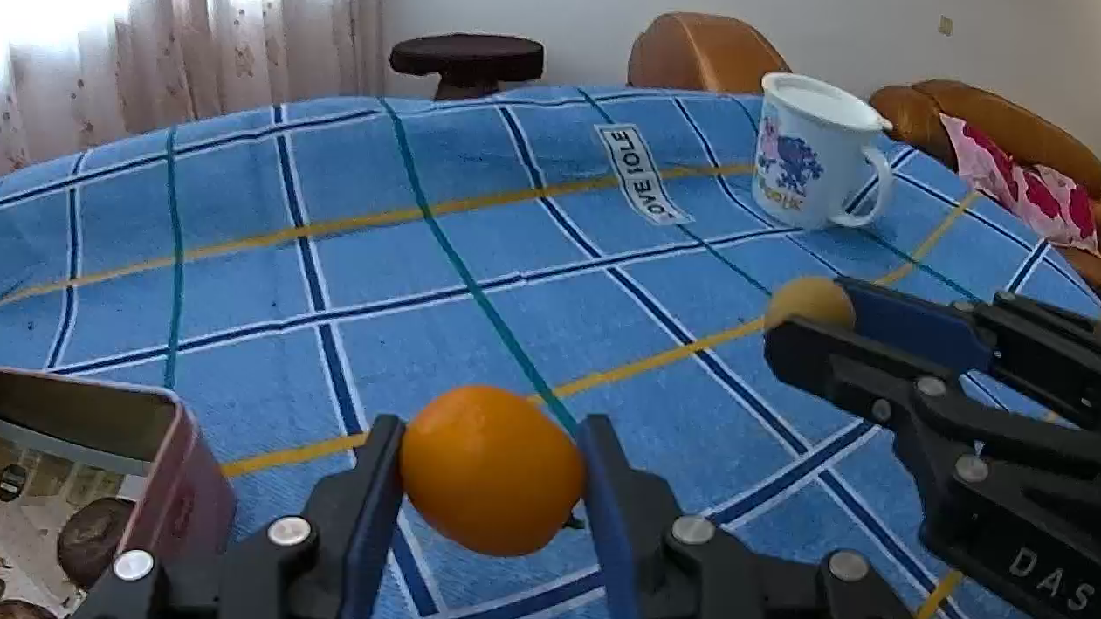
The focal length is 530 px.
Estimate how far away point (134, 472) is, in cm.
16.2
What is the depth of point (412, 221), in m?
0.32
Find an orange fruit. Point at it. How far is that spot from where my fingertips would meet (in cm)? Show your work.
Where the fingertips would meet: pixel (490, 434), depth ≈ 13.1 cm
Orange fruit: pixel (492, 469), depth ≈ 9.7 cm
Forward = object depth - fingertip depth = 9.7 - 13.1 = -3.4 cm
Right of the fingertips ≈ 0.0 cm
Down from the fingertips ≈ -0.2 cm
Total distance = sqrt(forward^2 + right^2 + down^2) = sqrt((-3.4)^2 + 0.0^2 + (-0.2)^2) = 3.4 cm
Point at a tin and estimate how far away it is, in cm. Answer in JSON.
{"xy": [68, 396], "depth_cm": 14.6}
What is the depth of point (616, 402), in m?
0.21
